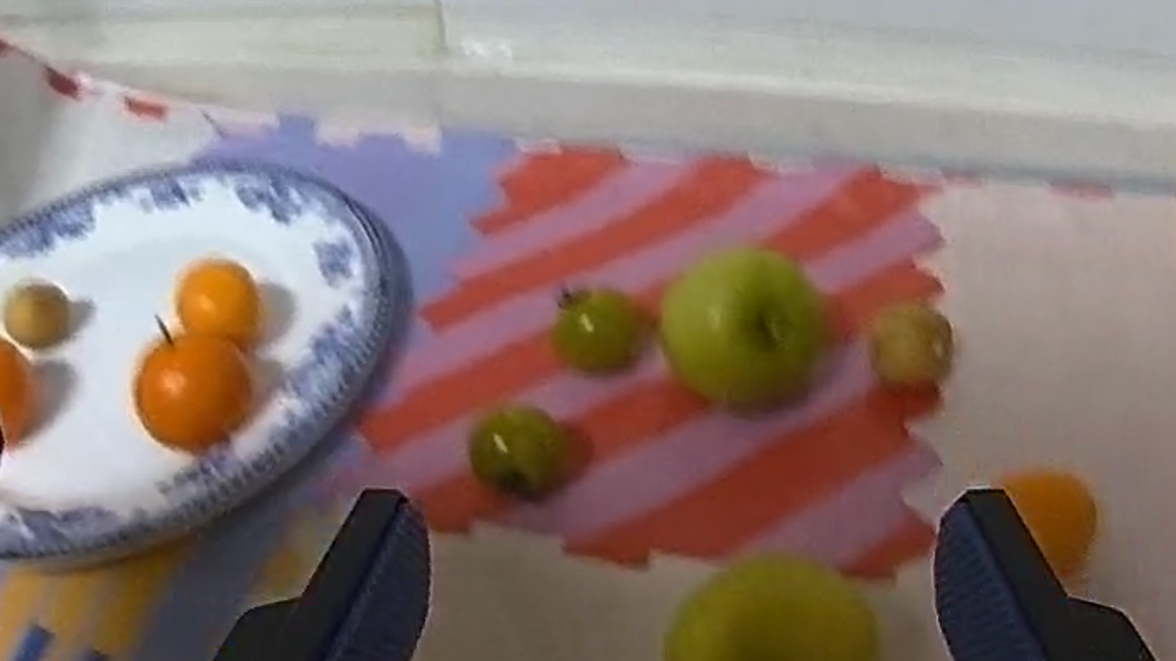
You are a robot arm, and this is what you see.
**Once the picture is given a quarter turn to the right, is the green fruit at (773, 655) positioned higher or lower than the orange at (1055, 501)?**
Higher.

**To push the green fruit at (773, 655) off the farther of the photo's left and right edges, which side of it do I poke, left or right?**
Right.

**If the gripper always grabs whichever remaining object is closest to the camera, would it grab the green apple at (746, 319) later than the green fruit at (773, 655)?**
Yes.

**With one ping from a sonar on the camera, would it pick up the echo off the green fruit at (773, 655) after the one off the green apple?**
No.

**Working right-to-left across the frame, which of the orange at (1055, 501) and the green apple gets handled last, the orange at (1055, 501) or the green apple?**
The green apple.

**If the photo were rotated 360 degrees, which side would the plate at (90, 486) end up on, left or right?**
Left.

